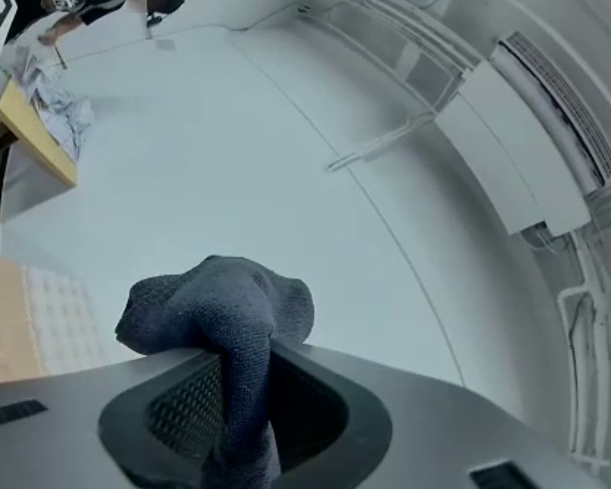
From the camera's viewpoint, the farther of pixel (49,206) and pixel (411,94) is pixel (411,94).
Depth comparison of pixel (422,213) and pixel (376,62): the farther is pixel (376,62).
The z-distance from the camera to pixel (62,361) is 35 cm.
